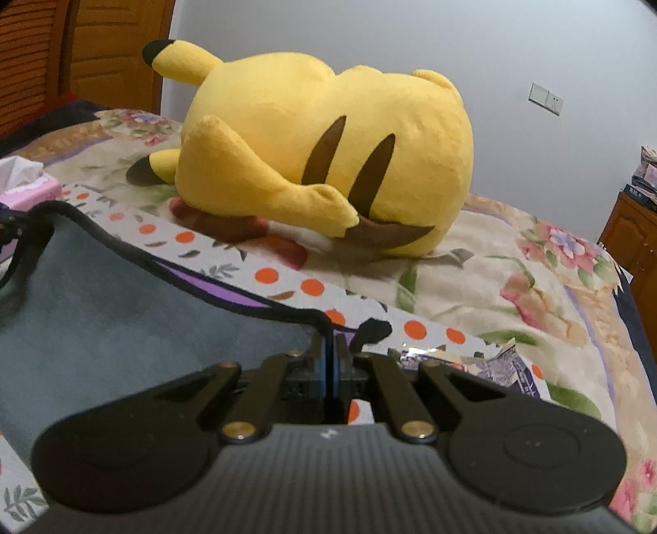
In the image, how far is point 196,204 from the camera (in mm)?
316

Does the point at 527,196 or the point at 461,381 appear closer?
the point at 461,381

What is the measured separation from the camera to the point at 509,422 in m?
0.052

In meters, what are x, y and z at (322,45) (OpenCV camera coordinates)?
(-0.032, -1.031, 1.112)

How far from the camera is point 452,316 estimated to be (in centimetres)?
31.0

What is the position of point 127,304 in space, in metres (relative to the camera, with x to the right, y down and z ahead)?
(-0.132, 0.022, 0.166)

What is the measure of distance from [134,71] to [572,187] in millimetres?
2314

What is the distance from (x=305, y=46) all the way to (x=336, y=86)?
1164 millimetres

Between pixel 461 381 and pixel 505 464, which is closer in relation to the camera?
pixel 505 464

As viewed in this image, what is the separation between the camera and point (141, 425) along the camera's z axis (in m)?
0.050

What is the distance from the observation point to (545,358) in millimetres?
265

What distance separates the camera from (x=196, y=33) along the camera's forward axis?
1.177 meters

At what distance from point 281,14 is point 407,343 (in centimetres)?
155.6

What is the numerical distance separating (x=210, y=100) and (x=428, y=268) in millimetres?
344

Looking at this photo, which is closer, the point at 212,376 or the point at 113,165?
the point at 212,376

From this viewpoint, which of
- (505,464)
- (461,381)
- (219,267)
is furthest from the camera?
(219,267)

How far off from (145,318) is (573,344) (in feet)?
1.537

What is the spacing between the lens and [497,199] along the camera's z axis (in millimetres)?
1259

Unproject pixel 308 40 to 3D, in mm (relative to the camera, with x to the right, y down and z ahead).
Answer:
(-99, -1067, 1114)

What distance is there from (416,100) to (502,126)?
3.757 ft

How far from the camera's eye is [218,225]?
35.1 cm

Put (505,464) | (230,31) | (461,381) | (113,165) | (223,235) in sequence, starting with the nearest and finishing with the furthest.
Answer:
(505,464)
(461,381)
(223,235)
(113,165)
(230,31)

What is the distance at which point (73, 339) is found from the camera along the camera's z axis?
138 millimetres
